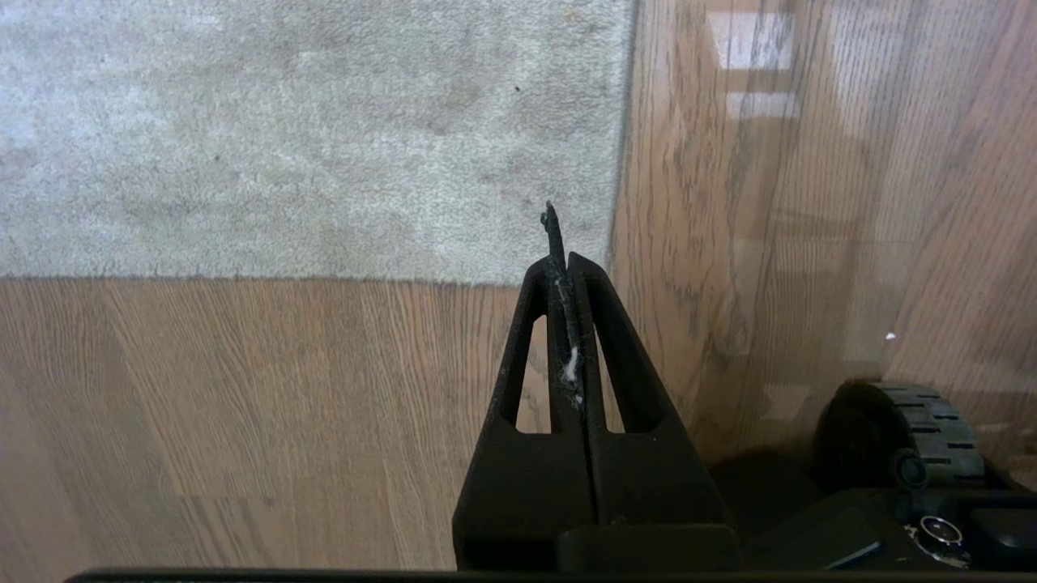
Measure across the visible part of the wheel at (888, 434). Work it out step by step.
Physical span ≈ 13.9 cm
Edges: (815, 436), (973, 432)
Span in the image = √((973 − 815)² + (436 − 432)²) = 158 px
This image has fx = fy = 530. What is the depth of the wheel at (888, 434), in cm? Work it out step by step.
Depth = focal length × physical span / span in the image = 530 × 13.9 / 158 = 46.6 cm
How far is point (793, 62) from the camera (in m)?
0.410
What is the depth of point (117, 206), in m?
0.465
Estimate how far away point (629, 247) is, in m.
0.477
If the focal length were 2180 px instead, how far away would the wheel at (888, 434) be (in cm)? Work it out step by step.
Depth = focal length × physical span / span in the image = 2180 × 13.9 / 158 = 191.8 cm
